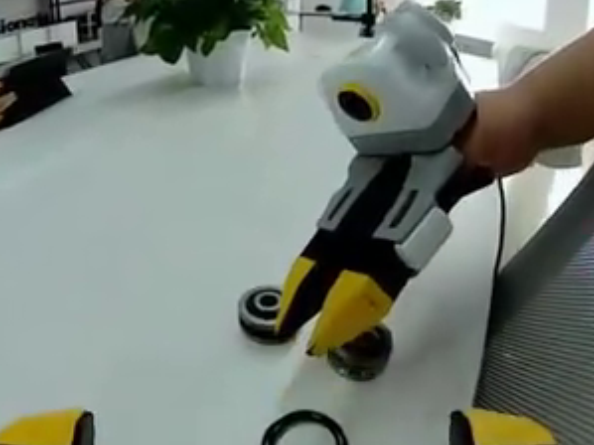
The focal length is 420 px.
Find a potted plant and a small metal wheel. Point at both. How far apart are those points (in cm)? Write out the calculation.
Potted plant: pixel (205, 10), depth ≈ 76.3 cm
Small metal wheel: pixel (360, 362), depth ≈ 25.1 cm
Difference across the image ≈ 56.9 cm
Depth difference = 76.3 − 25.1 = 51.2 cm
Straight-line distance = √(difference across the image² + depth difference²) = √(56.9² + 51.2²) = 76.5 cm
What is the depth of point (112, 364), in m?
0.260
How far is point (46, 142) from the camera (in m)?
0.623
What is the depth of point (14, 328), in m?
0.277
